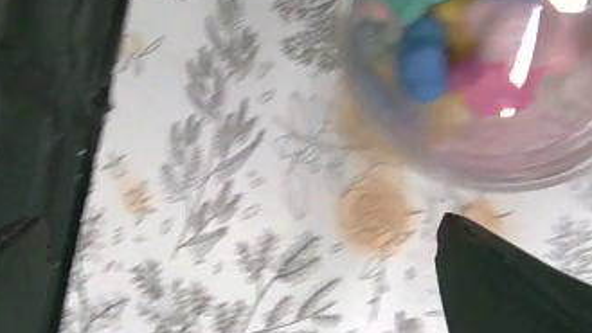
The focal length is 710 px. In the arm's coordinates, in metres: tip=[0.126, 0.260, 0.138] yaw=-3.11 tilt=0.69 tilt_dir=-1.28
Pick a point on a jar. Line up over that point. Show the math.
Jar: pixel (519, 26)
Going straight down, the gripper lands at: (316, 124)
Gap right in the picture ≈ 0.058 m
Gap up in the picture ≈ 0.041 m
Picture right, in the arm's axes = (cos(yaw), sin(yaw)) = (cos(-3.11), sin(-3.11)) = (-1.000, -0.032)
Picture up, in the arm's axes = (-sin(yaw), cos(yaw)) = (0.032, -1.000)
Move = gap right · picture right + gap up · picture up = 0.058 · (-1.000, -0.032) + 0.041 · (0.032, -1.000) = (-0.057, -0.043) m
Target = tip + move = (0.126, 0.260) + (-0.057, -0.043) = (0.069, 0.217) m
Length of the move = √((-0.057)² + (-0.043)²) = 0.071 m
Lined up before moving (within 0.02 m)? 0.071 ≥ 0.02, so no
